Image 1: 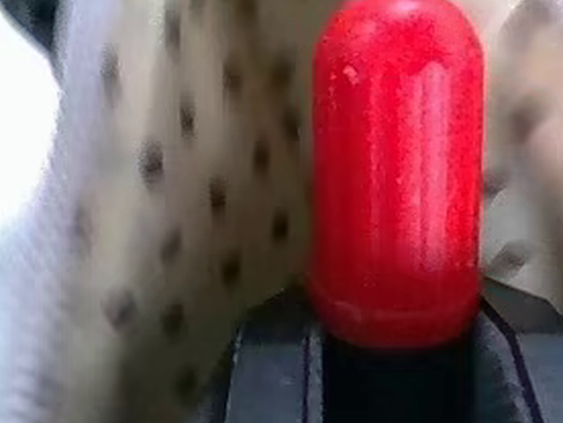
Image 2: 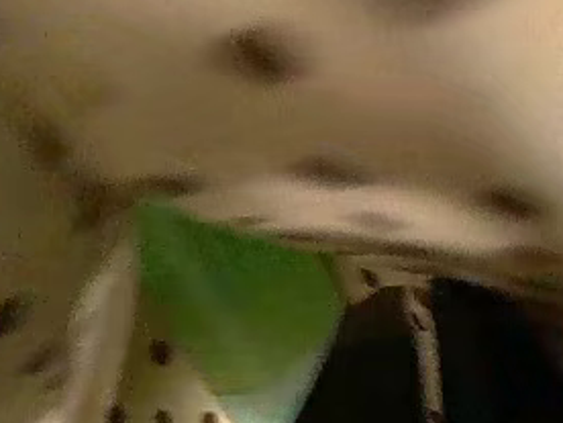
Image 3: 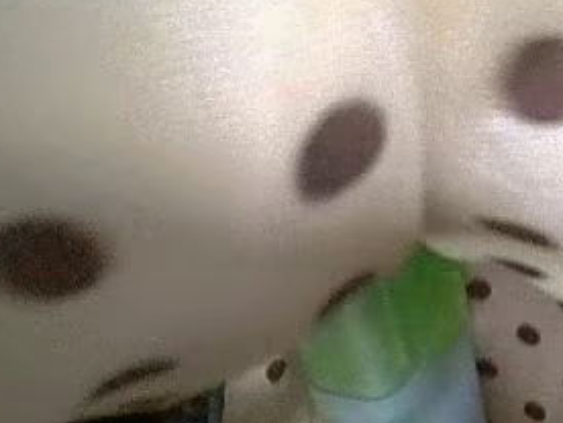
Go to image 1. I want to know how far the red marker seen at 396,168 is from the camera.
7.4 cm.

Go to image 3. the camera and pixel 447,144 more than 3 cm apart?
Yes.

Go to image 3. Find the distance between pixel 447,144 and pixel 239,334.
2.1 cm.

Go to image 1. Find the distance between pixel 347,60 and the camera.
7.4 cm.

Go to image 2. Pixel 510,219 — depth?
6.4 cm.

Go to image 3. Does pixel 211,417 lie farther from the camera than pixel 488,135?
Yes.

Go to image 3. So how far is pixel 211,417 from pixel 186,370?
1.9 cm.

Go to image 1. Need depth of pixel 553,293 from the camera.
9.0 cm.

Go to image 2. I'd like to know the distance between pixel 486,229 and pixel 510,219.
0.3 cm.

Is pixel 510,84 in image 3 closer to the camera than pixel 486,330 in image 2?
Yes.

